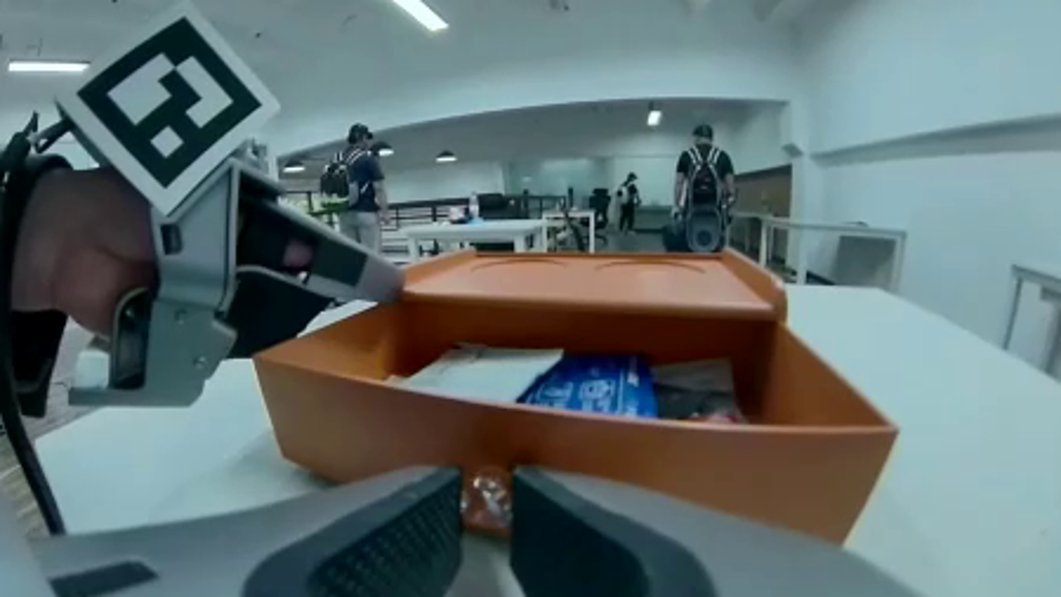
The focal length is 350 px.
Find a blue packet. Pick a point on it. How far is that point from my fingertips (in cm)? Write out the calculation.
Where the fingertips would meet: at (469, 459), depth ~ 10.7 cm
Blue packet: at (616, 385), depth ~ 15.8 cm
Forward = object depth - fingertip depth = 15.8 - 10.7 = 5.1 cm
Right of the fingertips ~ 6.5 cm
Down from the fingertips ~ -0.9 cm
Distance = sqrt(forward**2 + right**2 + down**2) = sqrt(5.1**2 + 6.5**2 + (-0.9)**2) = 8.3 cm
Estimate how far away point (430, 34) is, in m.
4.238
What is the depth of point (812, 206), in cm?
326.7
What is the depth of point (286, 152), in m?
5.433
